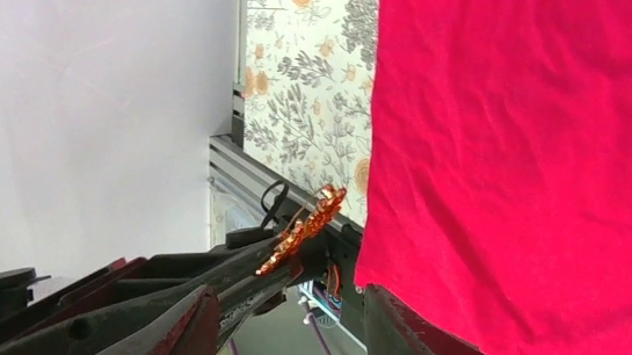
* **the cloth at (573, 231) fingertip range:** 10.7 inches
